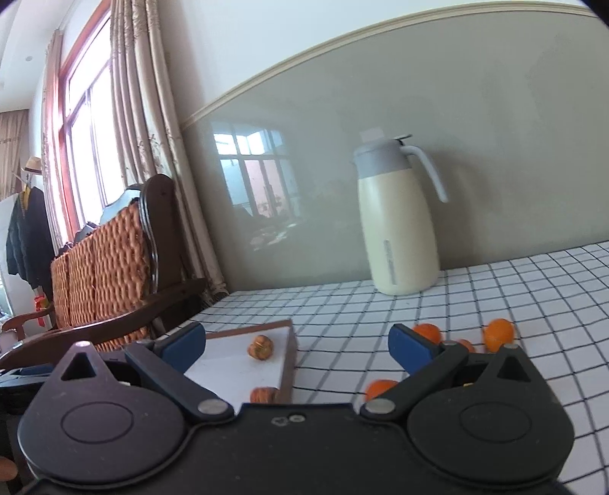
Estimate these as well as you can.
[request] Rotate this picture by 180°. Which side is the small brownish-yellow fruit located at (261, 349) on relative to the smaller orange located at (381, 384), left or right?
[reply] Right
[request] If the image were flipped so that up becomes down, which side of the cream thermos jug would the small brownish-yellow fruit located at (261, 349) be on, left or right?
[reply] Left
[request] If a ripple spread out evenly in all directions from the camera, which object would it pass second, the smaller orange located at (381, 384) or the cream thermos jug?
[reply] The cream thermos jug
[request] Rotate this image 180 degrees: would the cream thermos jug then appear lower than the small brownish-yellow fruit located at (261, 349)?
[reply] Yes
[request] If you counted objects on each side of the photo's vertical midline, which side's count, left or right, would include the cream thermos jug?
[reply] Right
